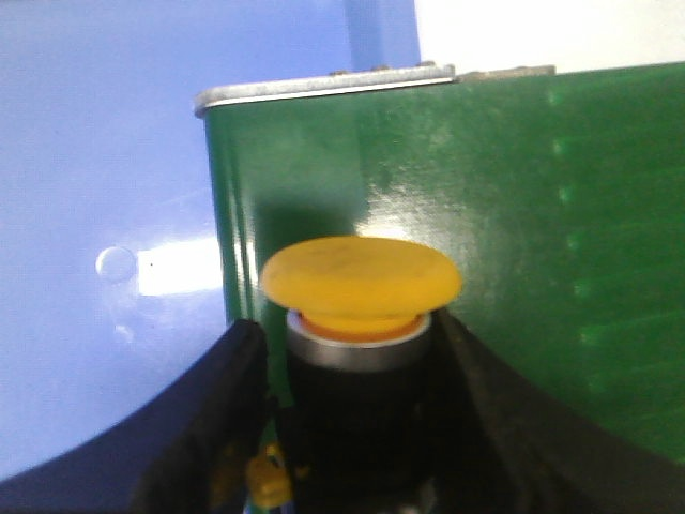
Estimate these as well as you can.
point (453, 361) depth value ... 0.099 m
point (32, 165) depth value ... 0.221 m
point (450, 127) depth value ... 0.164 m
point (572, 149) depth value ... 0.167 m
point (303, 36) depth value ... 0.229 m
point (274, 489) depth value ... 0.105 m
